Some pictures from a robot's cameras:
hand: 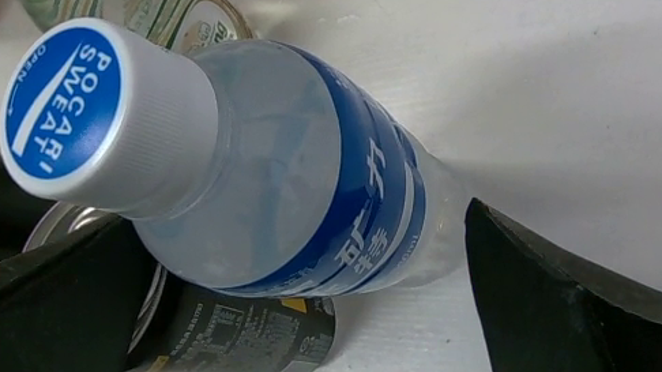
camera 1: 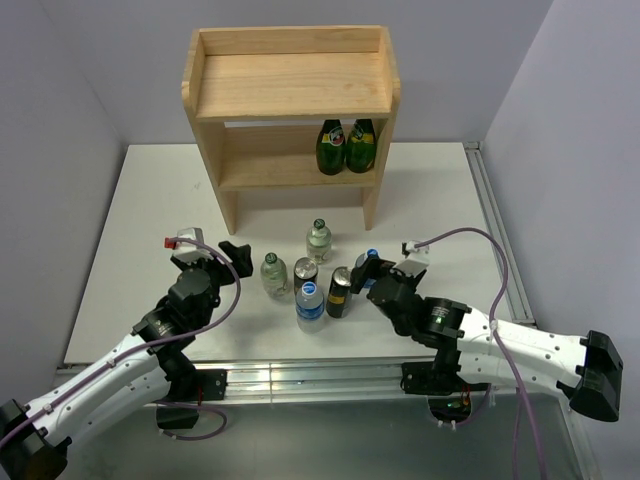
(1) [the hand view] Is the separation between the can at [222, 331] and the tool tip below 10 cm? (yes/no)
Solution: Yes
